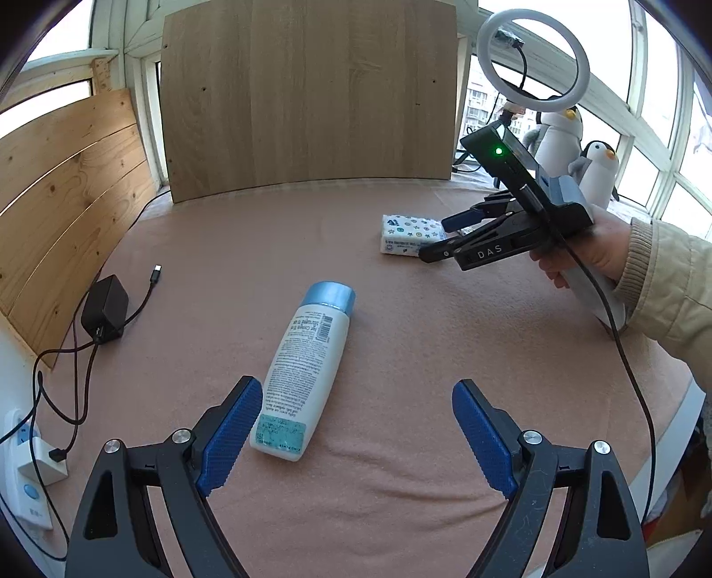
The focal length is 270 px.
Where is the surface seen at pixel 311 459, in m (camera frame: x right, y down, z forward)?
(-0.030, 0.102, 0.156)

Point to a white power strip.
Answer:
(30, 507)

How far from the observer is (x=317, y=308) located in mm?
208

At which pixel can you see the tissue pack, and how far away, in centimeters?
(407,234), 29.3 centimeters

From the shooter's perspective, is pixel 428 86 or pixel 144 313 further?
pixel 428 86

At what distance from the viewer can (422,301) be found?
259mm

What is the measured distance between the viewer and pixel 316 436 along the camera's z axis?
0.550ft

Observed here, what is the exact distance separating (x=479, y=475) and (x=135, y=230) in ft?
1.86

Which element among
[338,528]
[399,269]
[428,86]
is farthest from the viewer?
[428,86]

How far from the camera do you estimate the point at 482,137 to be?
6.33 inches

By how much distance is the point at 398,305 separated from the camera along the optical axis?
254 millimetres

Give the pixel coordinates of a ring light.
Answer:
[534, 62]

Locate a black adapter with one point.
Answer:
[104,308]

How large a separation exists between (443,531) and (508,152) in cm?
26.4

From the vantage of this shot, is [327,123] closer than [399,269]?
No

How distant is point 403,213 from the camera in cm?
37.9

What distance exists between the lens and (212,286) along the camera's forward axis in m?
0.26

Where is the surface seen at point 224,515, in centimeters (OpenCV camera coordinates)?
(-8.6, 13.7, 12.1)

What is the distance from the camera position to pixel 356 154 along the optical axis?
0.44 metres

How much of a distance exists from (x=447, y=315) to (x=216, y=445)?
0.22m

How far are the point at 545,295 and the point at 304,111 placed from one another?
1.512 feet

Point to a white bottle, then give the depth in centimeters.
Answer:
[307, 369], 17.5 centimeters
